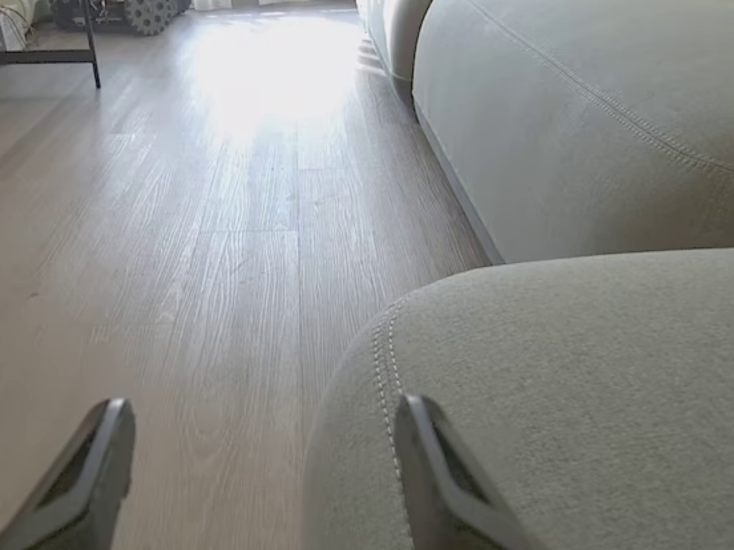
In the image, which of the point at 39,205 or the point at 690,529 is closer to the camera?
the point at 690,529

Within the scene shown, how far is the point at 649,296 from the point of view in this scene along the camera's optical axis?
1.087 feet

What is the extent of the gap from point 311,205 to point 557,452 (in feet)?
3.596

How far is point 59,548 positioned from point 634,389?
0.238 m

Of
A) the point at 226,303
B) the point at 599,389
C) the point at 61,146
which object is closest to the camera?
the point at 599,389

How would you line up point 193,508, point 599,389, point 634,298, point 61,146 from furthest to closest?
point 61,146 → point 193,508 → point 634,298 → point 599,389

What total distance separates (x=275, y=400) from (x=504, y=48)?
580mm

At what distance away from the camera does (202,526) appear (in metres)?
0.627

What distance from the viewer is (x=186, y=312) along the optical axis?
0.959 metres

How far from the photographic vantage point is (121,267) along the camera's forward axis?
107.6 centimetres

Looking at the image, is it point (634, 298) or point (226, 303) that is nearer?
point (634, 298)

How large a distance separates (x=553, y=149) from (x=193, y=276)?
1.914 feet

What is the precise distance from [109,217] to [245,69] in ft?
3.988

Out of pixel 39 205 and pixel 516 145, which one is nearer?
pixel 516 145

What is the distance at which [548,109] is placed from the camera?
77.4cm

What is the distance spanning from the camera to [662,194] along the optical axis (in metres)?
0.565

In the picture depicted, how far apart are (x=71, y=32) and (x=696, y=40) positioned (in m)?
2.926

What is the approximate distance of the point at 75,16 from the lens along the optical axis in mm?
3099

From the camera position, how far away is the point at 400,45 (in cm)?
167.8

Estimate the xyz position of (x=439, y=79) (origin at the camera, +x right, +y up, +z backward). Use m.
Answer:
(0.128, 0.360, -1.287)

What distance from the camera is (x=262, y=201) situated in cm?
132.2

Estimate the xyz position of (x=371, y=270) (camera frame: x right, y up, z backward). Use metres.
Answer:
(0.004, 0.005, -1.076)

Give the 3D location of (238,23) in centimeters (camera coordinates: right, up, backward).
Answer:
(-59.9, 116.5, -308.7)
